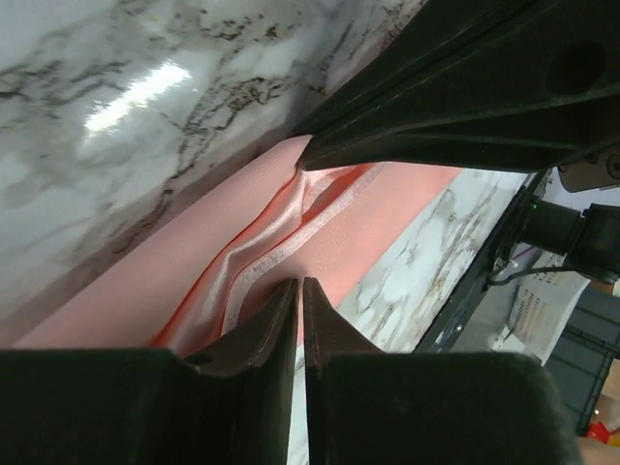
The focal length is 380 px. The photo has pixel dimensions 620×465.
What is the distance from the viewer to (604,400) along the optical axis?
80.75 inches

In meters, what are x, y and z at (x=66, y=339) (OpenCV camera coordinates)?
(-0.057, 0.024, 0.087)

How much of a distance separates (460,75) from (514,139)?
0.031 meters

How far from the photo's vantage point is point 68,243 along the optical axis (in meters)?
0.085

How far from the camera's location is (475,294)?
48.4cm

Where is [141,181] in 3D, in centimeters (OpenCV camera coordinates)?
(-4.2, -1.4, 9.3)

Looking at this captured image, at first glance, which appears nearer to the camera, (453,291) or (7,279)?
(7,279)

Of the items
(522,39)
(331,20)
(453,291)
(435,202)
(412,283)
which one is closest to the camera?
(522,39)

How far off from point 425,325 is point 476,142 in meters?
0.274

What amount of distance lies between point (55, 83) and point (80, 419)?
0.226 ft

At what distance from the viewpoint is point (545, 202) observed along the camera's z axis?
0.494m

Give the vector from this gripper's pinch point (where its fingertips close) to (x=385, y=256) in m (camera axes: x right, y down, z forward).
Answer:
(0.049, -0.007, 0.075)

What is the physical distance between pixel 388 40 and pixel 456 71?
0.082 metres

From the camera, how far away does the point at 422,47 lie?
0.083 meters

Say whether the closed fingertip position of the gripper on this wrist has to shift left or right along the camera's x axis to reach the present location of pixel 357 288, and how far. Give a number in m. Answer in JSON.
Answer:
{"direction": "right", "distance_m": 0.032}

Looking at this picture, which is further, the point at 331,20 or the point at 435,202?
the point at 435,202

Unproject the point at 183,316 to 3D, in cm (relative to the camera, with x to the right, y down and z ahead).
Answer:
(-3.6, 2.2, 10.6)

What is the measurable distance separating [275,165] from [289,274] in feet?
0.141

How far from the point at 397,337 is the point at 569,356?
252.7cm

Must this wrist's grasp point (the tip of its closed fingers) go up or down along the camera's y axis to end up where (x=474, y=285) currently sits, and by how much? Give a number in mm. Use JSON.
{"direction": "down", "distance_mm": 40}

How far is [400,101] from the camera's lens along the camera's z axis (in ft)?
0.294

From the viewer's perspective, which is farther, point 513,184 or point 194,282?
point 513,184

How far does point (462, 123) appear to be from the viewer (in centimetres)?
9.9

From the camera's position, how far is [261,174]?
116 millimetres

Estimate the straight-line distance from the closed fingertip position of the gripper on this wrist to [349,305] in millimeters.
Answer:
72

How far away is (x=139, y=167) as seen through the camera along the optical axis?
9.2 centimetres

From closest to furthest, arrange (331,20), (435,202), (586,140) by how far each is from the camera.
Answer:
1. (586,140)
2. (331,20)
3. (435,202)
